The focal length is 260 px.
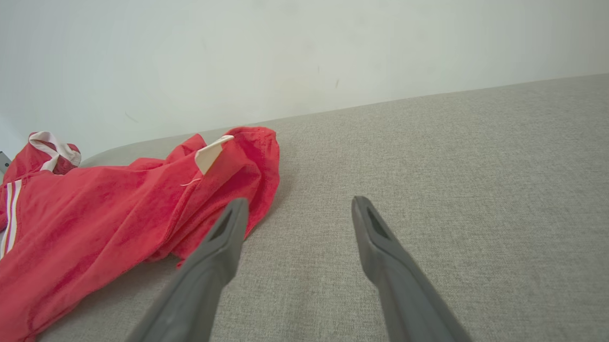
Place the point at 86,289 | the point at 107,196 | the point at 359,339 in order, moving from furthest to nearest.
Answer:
the point at 107,196, the point at 86,289, the point at 359,339

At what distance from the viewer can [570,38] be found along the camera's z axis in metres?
0.432

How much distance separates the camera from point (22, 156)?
424 millimetres

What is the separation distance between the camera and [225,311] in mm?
162

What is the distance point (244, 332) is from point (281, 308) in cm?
2.6

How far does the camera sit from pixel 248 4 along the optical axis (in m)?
0.538

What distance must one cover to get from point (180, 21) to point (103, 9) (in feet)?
0.651

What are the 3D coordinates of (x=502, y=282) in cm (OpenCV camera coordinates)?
(11.0, 6.1, 13.2)

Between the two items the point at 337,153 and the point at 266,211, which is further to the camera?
the point at 337,153

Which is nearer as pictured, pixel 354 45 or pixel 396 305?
pixel 396 305

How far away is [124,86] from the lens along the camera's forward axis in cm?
70.4

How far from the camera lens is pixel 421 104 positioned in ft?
1.155

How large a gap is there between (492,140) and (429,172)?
0.074 metres

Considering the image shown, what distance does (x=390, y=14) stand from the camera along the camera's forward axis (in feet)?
1.604

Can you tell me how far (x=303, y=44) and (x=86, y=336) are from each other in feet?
1.811

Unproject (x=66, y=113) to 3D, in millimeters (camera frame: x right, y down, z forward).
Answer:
(-726, -177, 804)

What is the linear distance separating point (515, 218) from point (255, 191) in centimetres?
18.7

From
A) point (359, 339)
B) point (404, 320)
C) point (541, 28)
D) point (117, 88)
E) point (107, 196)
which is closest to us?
point (404, 320)

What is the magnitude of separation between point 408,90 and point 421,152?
0.347 m

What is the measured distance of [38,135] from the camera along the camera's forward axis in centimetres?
42.0

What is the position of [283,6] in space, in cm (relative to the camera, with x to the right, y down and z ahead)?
(-3.8, -31.1, 52.5)

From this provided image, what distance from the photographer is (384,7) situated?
0.486 meters
